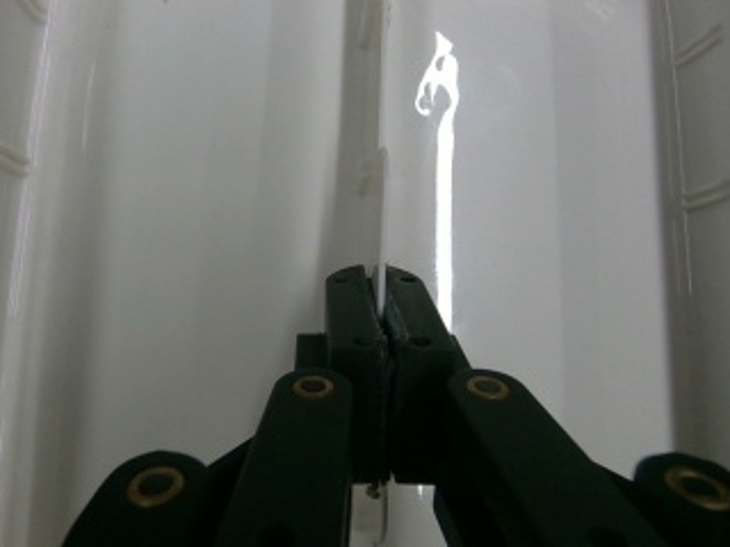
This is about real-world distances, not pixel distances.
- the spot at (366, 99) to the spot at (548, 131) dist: 7.2 cm
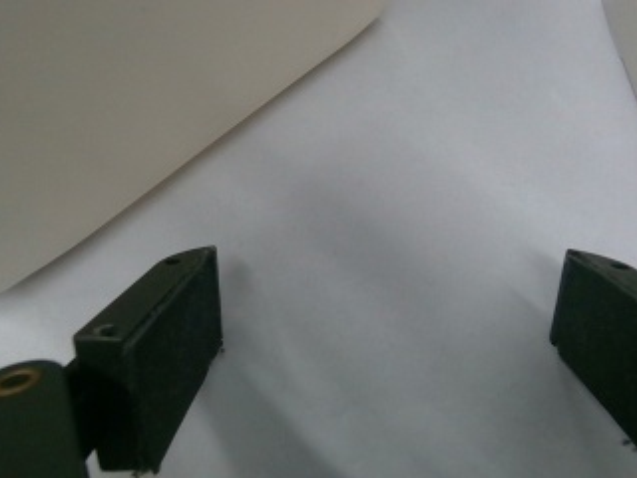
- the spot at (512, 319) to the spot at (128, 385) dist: 8.7 cm
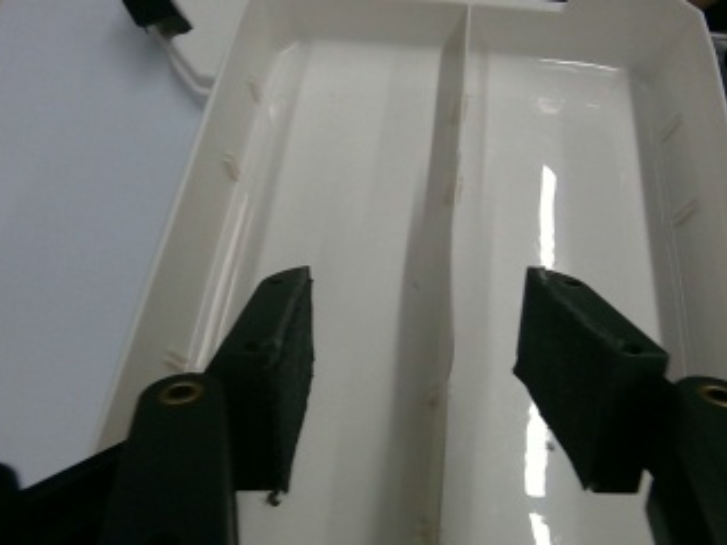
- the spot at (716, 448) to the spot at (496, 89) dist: 24.6 cm
